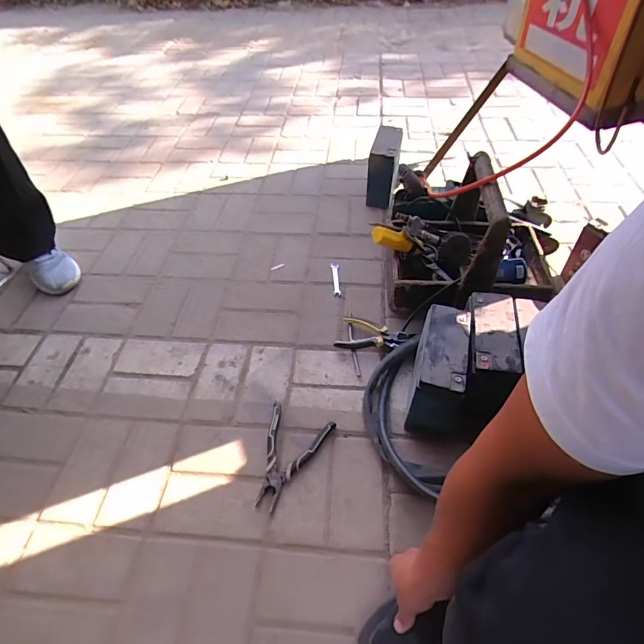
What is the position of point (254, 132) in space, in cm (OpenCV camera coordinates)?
(-25.5, -72.2, 151.0)

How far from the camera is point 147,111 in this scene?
1.635 metres

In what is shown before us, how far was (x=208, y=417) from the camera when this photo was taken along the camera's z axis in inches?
30.95

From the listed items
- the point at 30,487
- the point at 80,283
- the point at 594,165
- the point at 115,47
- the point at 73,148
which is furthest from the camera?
the point at 115,47

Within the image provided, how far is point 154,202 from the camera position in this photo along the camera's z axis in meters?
1.256

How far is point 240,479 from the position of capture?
709mm

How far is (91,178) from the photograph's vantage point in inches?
53.40

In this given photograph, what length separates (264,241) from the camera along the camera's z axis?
1124mm

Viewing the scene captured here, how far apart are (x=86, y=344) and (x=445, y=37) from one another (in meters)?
2.270

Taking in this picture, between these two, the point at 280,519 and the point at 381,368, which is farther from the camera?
the point at 381,368

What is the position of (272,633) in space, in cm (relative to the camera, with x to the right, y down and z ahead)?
(-7.2, 44.9, 57.3)

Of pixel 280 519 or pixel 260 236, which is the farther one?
pixel 260 236

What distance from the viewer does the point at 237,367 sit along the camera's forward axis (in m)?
0.860

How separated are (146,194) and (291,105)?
734 millimetres

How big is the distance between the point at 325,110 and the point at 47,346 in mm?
1283

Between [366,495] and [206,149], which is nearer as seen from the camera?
[366,495]

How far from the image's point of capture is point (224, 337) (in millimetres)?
911

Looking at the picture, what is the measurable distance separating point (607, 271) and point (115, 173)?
1514 millimetres

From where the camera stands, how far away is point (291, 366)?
858mm

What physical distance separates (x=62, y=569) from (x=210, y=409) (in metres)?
0.333

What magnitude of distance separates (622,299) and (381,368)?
0.636m

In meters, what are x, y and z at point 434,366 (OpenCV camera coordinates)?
(0.184, 0.073, 0.650)

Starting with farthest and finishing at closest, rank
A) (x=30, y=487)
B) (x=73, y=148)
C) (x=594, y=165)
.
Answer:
(x=73, y=148) → (x=594, y=165) → (x=30, y=487)
